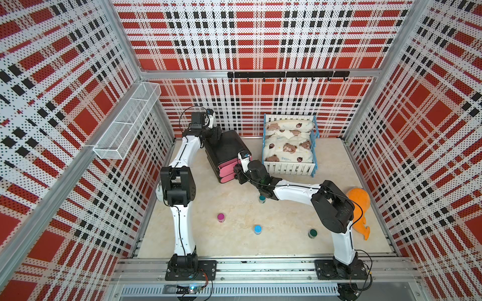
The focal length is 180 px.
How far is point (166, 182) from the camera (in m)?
0.59
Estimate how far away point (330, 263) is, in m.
0.76
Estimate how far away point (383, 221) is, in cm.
93.1
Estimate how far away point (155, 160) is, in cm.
108.9
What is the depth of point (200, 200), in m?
0.96
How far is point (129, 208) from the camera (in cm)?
85.7
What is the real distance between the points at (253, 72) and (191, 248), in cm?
81.6
